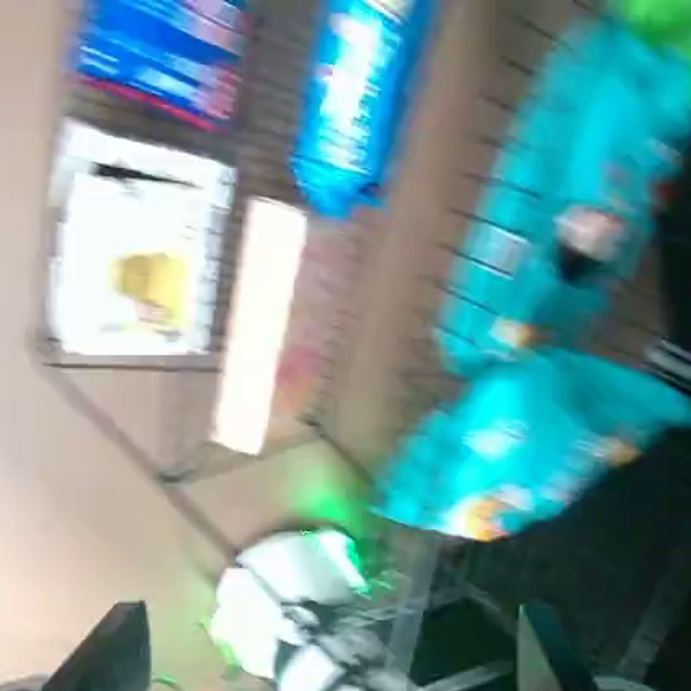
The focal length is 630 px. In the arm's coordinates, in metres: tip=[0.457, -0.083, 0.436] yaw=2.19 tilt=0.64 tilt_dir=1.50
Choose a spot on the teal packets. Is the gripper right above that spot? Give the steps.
Teal packets: at (525, 436)
Where the gripper would land: (99, 252)
Gap right in the picture ~ 0.084 m
Gap up in the picture ~ 0.008 m (measured in the arm's xy plane; from this camera angle, the point appears below the landing spot)
Picture right, in the arm's axes = (cos(yaw), sin(yaw)) = (cos(2.19), sin(2.19)) = (-0.580, 0.814)
Picture up, in the arm's axes = (-sin(yaw), cos(yaw)) = (-0.814, -0.580)
Move = gap right * picture right + gap up * picture up = 0.084 * (-0.580, 0.814) + 0.008 * (-0.814, -0.580) = (-0.055, 0.064) m
New position = tip + move = (0.457, -0.083) + (-0.055, 0.064) = (0.402, -0.019) m
Distance to move = sqrt((-0.055)**2 + 0.064**2) = 0.084 m
Lined up (within 0.02 m)? 0.084 >= 0.02, so no
